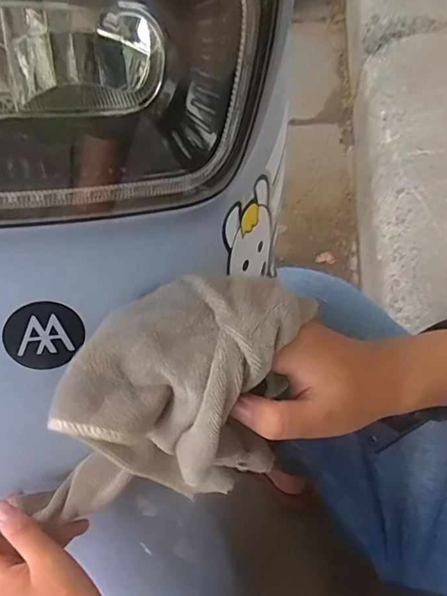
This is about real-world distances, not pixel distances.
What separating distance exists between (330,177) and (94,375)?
1127 mm

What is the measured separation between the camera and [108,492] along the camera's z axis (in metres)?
0.277

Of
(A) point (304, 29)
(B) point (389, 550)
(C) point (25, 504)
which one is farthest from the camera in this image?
(A) point (304, 29)

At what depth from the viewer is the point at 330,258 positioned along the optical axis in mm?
1135

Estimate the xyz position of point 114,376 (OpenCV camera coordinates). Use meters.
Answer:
(-0.056, 0.042, 0.223)

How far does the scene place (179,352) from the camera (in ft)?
0.702

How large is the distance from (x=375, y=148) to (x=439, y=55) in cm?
26.5

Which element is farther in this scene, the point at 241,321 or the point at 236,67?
the point at 241,321

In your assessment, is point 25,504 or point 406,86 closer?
point 25,504

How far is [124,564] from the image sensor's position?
389 millimetres

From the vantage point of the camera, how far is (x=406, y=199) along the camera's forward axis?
944 millimetres

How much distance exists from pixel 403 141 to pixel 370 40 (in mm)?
374

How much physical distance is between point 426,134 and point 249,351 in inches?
37.36

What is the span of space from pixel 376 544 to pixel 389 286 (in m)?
0.519

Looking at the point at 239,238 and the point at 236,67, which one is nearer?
the point at 236,67

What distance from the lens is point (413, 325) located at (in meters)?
0.780

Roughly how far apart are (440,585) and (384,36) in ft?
3.998

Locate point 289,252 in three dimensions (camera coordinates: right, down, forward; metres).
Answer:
(0.147, -0.086, 1.173)

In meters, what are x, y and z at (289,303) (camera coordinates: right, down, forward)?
(0.029, 0.007, 0.224)

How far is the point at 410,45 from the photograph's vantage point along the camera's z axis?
121.0 centimetres

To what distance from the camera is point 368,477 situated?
42.8 cm

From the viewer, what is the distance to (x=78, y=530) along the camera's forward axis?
295 mm

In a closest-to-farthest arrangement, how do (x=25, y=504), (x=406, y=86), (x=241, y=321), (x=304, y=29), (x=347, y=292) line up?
(x=241, y=321), (x=25, y=504), (x=347, y=292), (x=406, y=86), (x=304, y=29)
